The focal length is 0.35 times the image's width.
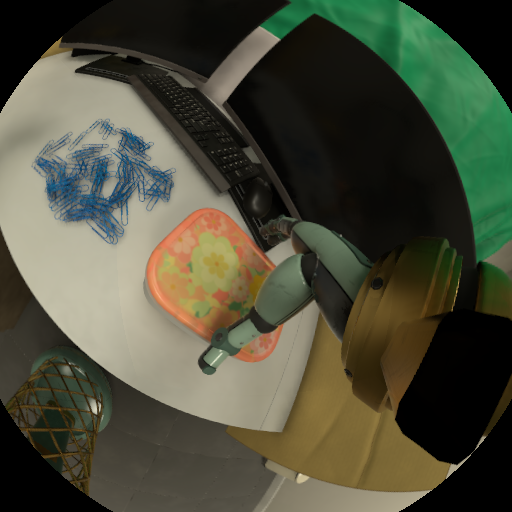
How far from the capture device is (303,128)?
0.246 m

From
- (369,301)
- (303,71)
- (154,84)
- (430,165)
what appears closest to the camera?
(369,301)

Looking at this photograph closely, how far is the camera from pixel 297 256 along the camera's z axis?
0.269 ft

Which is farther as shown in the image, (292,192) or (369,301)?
(292,192)

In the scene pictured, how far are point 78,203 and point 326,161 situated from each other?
0.368 metres

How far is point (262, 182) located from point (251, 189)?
0.037 m

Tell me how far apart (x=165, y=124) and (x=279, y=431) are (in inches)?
24.28

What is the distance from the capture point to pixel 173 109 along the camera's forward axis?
0.240 m

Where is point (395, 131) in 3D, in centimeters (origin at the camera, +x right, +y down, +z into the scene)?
(20.2, -18.0, 15.2)

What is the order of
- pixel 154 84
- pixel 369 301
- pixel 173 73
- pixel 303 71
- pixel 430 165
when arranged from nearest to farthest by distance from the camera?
pixel 369 301 < pixel 430 165 < pixel 303 71 < pixel 154 84 < pixel 173 73

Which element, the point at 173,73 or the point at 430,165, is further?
the point at 173,73

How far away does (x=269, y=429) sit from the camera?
0.203 metres

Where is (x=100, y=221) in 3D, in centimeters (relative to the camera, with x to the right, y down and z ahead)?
(-18.5, -4.1, 15.0)

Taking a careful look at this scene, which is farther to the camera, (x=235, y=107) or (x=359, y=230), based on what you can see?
(x=235, y=107)

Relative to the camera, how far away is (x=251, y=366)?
233 mm

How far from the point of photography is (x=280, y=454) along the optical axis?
0.562 feet

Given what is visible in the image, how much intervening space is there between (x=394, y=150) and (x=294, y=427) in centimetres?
49.2

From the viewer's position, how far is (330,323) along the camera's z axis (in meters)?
0.061

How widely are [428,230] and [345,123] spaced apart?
0.693 feet

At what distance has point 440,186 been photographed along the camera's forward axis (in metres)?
0.139

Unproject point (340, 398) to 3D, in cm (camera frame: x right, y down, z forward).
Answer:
(14.7, 24.8, 21.1)

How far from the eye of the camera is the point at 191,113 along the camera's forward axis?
272 mm

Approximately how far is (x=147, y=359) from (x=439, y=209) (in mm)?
432
